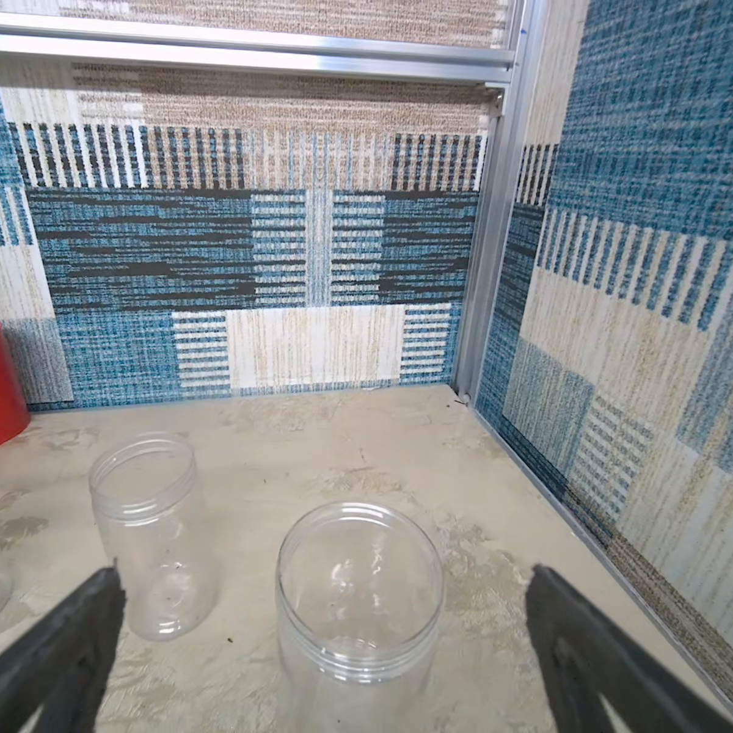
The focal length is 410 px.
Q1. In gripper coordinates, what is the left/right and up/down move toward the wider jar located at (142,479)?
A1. left 115 mm and down 87 mm

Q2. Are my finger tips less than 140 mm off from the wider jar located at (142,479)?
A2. no

